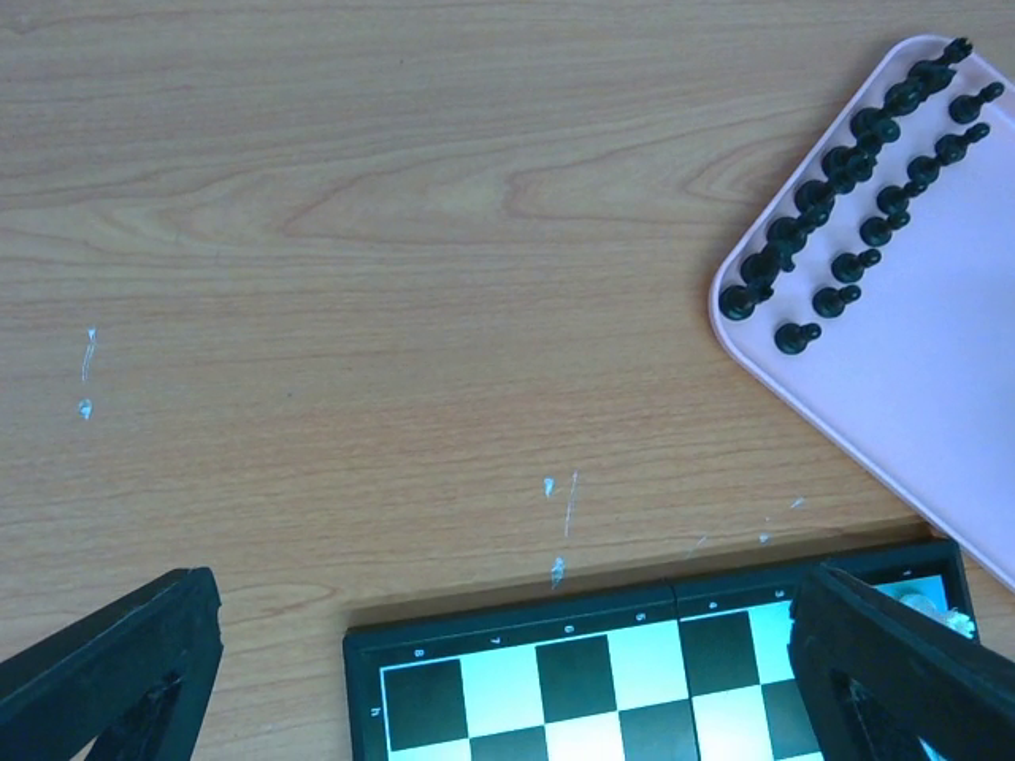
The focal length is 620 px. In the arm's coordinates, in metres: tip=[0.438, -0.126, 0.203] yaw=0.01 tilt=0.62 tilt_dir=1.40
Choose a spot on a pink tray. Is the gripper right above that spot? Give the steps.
Pink tray: pixel (904, 381)
Spot straight below the gripper: (452, 531)
Offset right in the picture ~ 0.225 m
Offset up in the picture ~ 0.073 m
Picture right, in the arm's axes = (cos(yaw), sin(yaw)) = (cos(0.01), sin(0.01)) = (1.000, 0.010)
Picture up, in the arm's axes = (-sin(yaw), cos(yaw)) = (-0.010, 1.000)
Move = offset right * picture right + offset up * picture up = 0.225 * (1.000, 0.010) + 0.073 * (-0.010, 1.000) = (0.224, 0.075) m
New position = tip + move = (0.438, -0.126) + (0.224, 0.075) = (0.662, -0.051) m
Distance to move = sqrt(0.224**2 + 0.075**2) = 0.236 m
Lined up (within 0.02 m)? 0.236 >= 0.02, so no
